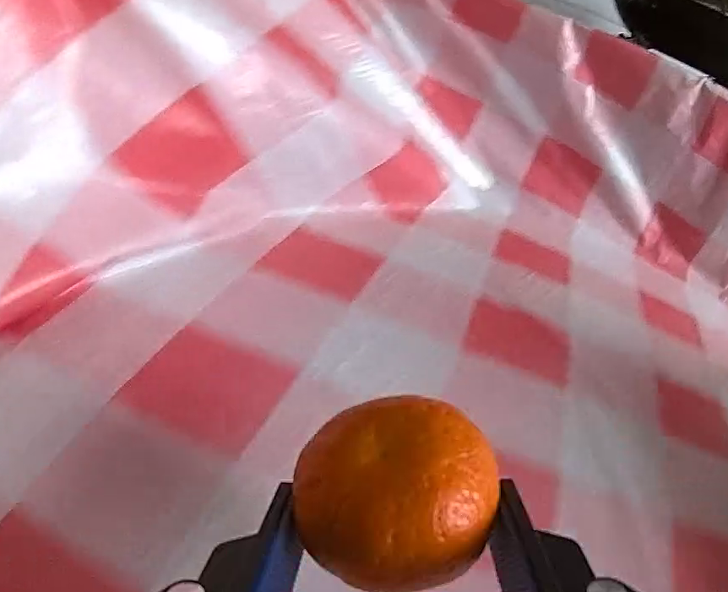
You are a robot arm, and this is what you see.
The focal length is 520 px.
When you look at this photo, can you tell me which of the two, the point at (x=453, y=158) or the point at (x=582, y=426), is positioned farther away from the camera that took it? The point at (x=453, y=158).
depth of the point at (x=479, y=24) Approx. 38.1 cm.
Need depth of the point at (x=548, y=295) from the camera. Approx. 31.3 cm.
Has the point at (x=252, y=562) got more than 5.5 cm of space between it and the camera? Yes.
